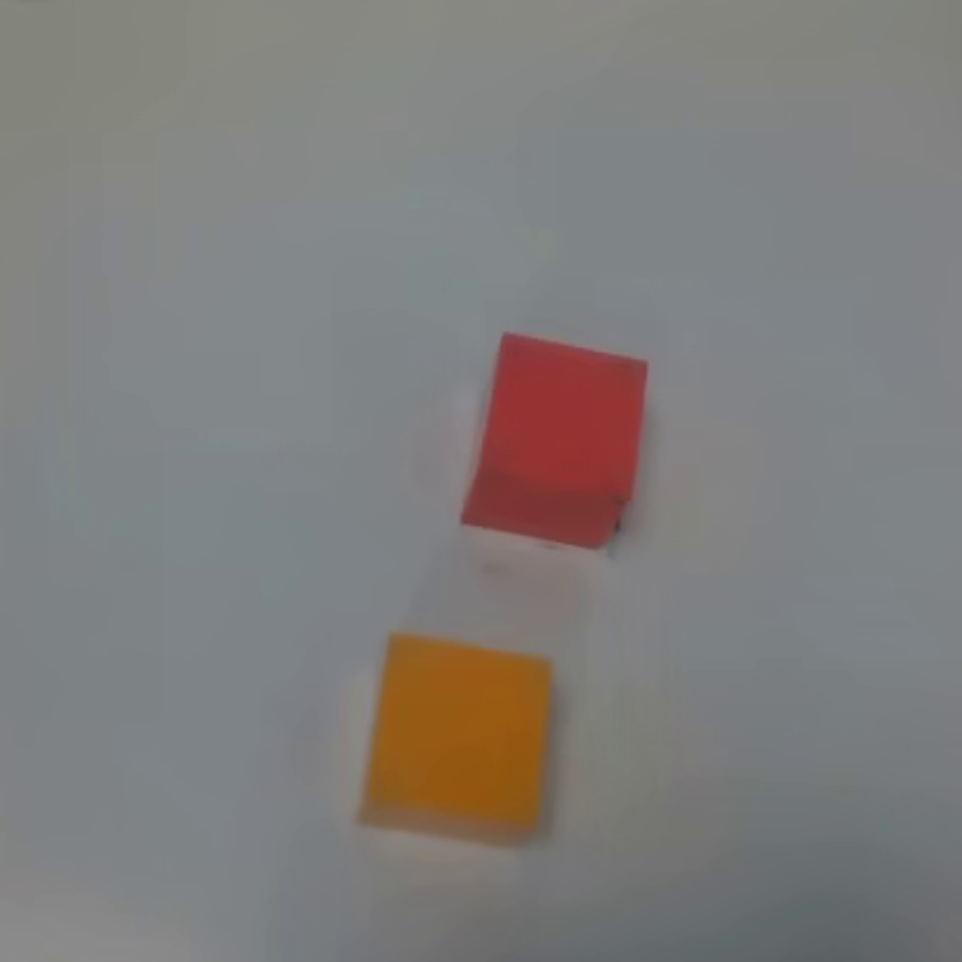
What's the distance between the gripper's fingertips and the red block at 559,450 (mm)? 244
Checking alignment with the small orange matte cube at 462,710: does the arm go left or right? right
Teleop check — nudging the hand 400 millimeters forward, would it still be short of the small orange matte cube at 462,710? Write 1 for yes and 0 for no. 0
